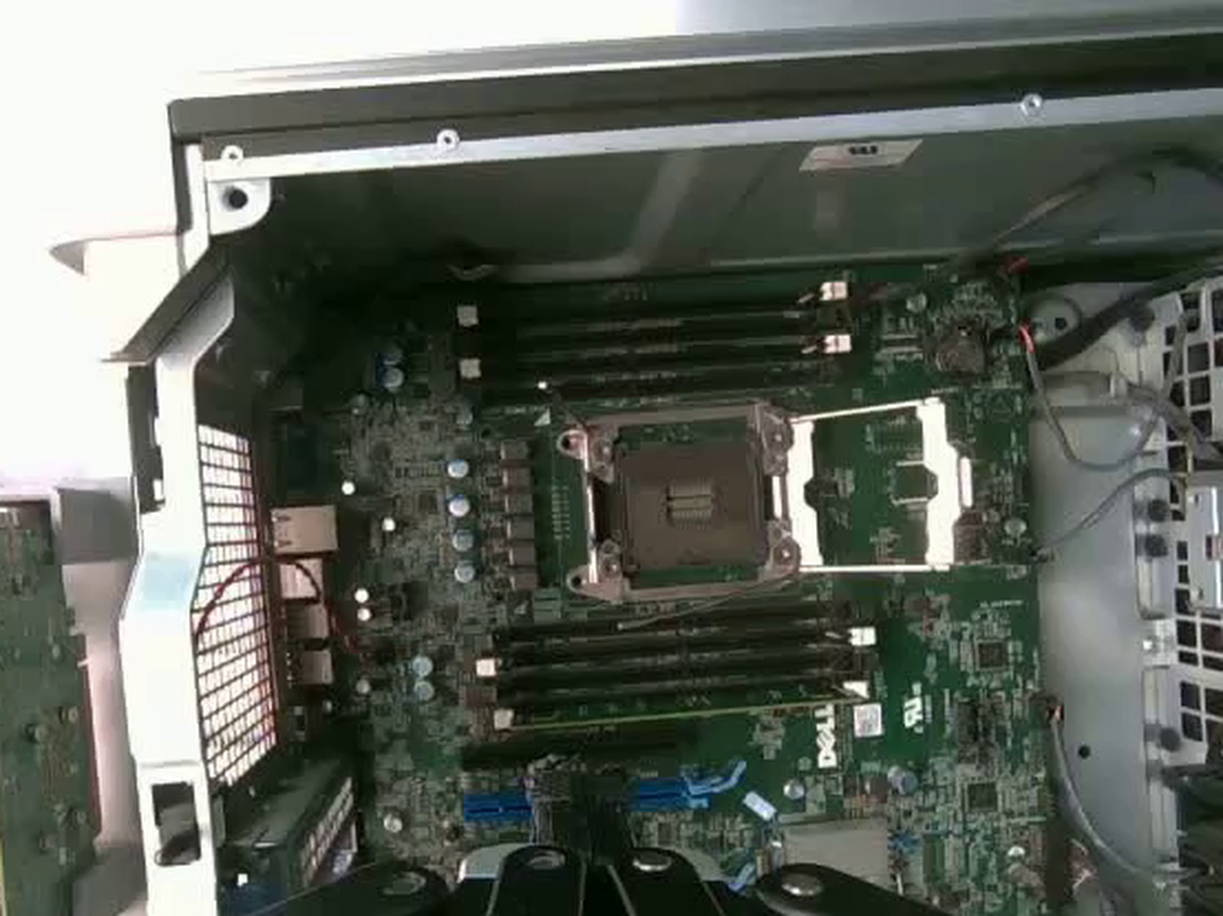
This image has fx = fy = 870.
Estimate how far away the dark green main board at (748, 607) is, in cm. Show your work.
Physical size ≈ 28.5 cm
Edge pixels: (341, 623), (1034, 596)
Apparent size = √((1034 − 341)² + (623 − 596)²) = 694 px
Depth = focal length × physical size ÷ apparent size = 870 × 28.5 ÷ 694 = 35.7 cm
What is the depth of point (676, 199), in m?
0.273
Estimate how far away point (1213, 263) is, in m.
0.343
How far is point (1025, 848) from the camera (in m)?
0.360
